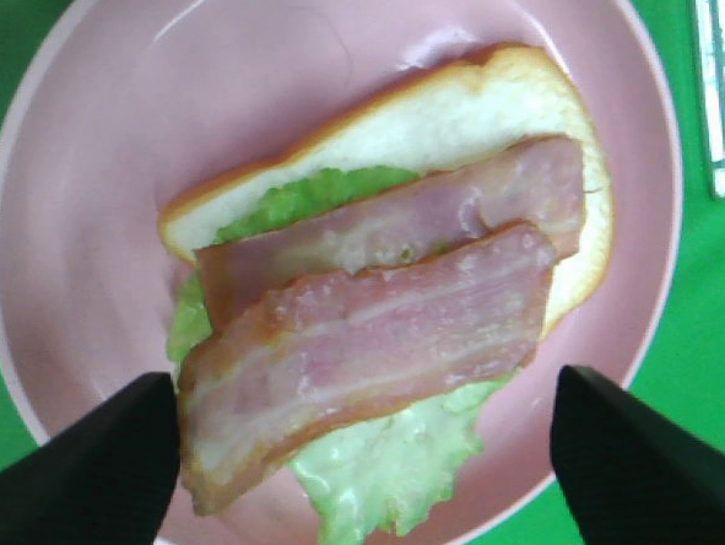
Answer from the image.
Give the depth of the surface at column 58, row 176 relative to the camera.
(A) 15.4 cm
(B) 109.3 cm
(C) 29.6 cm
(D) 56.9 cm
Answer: A
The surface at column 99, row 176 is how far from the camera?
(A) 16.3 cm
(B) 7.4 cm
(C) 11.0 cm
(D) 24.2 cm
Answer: A
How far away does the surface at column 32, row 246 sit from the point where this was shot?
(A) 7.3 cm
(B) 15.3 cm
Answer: B
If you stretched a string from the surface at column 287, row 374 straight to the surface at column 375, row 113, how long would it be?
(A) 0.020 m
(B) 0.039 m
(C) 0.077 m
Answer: C
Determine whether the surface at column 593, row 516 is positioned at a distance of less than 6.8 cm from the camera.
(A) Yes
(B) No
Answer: B
